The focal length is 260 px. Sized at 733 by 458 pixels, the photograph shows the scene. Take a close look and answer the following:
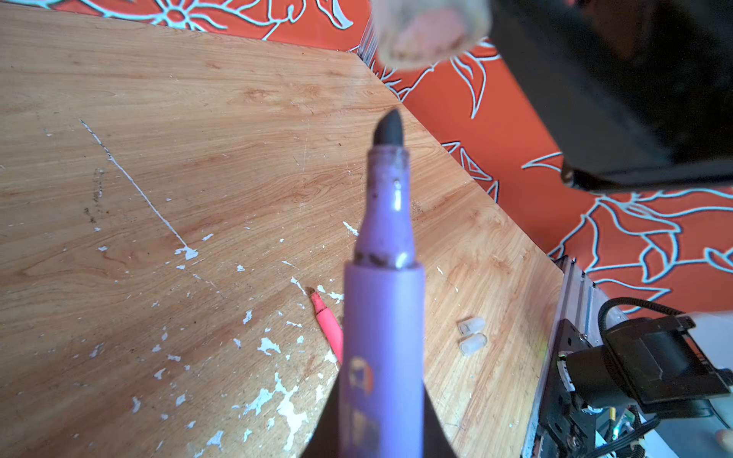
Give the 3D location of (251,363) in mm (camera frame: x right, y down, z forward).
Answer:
(-99, 109, 209)

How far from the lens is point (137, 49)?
343 mm

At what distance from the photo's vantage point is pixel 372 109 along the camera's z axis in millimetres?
557

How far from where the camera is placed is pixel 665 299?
1.685 ft

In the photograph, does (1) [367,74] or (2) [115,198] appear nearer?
(2) [115,198]

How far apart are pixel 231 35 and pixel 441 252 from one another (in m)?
0.51

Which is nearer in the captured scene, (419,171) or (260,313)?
(260,313)

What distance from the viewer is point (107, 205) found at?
0.738 ft

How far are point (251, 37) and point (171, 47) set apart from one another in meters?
0.19

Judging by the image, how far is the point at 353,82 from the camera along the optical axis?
0.59m

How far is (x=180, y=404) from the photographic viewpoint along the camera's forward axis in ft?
0.58

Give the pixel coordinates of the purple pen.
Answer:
(383, 317)

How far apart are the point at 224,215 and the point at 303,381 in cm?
17.1

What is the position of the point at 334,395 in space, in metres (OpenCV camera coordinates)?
(-0.012, 0.051, 0.080)

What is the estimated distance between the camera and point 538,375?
342 millimetres

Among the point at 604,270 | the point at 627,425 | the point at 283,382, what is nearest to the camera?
the point at 283,382

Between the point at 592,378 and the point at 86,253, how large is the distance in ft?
1.76

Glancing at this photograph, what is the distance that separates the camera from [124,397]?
0.551 feet
